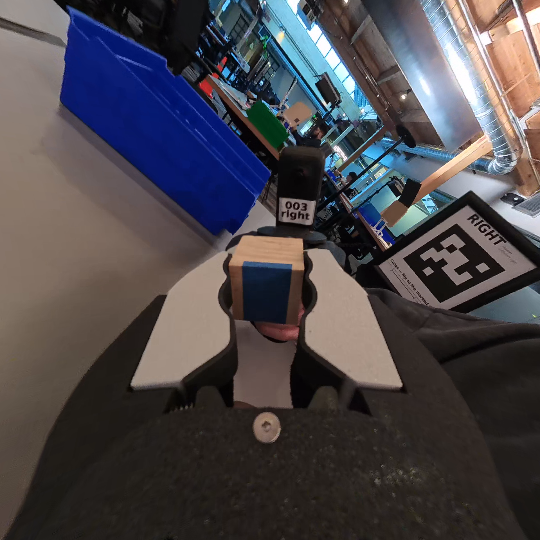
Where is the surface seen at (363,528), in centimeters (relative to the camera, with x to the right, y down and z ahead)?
(1.5, 4.2, 3.7)

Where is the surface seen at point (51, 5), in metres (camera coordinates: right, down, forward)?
(-0.428, -0.518, 0.444)

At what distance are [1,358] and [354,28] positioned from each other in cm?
713.0

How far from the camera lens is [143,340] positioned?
0.073 m

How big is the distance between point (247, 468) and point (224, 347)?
3.2 cm

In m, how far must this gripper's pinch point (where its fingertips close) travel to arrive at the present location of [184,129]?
0.248

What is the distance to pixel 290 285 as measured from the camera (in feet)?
0.388

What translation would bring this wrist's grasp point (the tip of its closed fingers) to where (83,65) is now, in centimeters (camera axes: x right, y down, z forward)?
(-22.1, -23.3, 12.6)

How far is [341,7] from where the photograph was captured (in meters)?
4.635

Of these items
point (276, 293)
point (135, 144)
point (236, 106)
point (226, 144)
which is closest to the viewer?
point (276, 293)

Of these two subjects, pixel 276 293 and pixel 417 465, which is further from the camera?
pixel 276 293

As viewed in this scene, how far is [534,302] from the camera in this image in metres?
3.099

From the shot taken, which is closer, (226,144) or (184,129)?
(184,129)

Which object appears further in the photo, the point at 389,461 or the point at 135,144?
the point at 135,144

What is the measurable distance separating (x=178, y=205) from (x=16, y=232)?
201 millimetres

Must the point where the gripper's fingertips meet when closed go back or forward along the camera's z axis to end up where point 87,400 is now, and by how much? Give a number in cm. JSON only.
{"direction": "back", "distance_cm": 8.5}

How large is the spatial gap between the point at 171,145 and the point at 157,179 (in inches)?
2.29

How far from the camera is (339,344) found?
0.072 m

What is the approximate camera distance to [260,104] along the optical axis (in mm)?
1438

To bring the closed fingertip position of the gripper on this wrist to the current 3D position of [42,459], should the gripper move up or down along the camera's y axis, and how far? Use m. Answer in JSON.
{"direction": "down", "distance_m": 0.049}

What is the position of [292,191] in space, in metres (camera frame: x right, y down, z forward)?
(0.023, -0.083, 0.238)

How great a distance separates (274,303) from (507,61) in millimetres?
4809

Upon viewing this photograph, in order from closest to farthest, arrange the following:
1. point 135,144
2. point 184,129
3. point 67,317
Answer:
point 67,317, point 184,129, point 135,144

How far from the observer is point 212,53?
187.99 inches

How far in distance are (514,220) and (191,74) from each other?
5.879 m

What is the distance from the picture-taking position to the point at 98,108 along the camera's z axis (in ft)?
0.968

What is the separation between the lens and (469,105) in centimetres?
322.9
